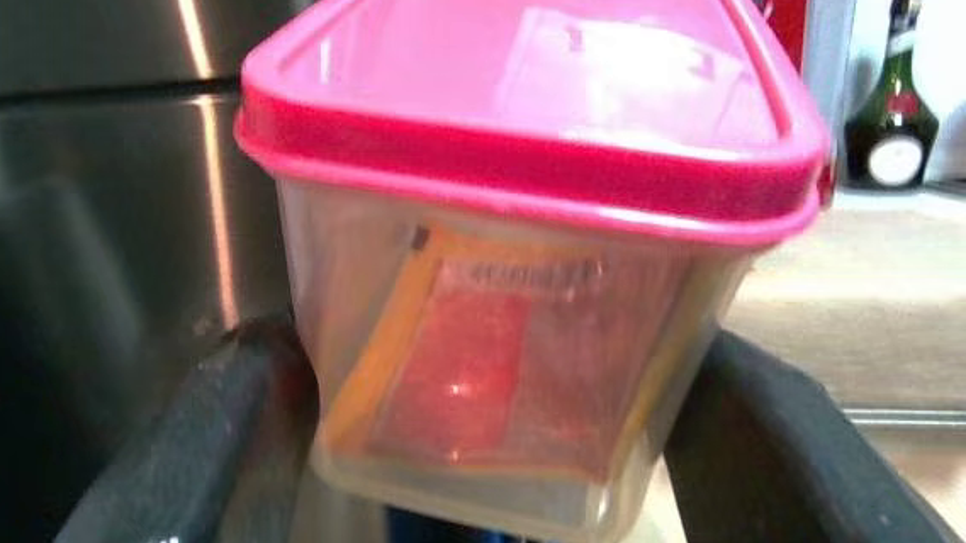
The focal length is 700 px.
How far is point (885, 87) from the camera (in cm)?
85.9
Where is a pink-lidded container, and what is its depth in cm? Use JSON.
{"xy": [537, 155], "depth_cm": 6.4}
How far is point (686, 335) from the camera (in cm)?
7.6
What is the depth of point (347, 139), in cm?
6.7
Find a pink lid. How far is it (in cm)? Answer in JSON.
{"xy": [425, 109], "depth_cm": 6.7}
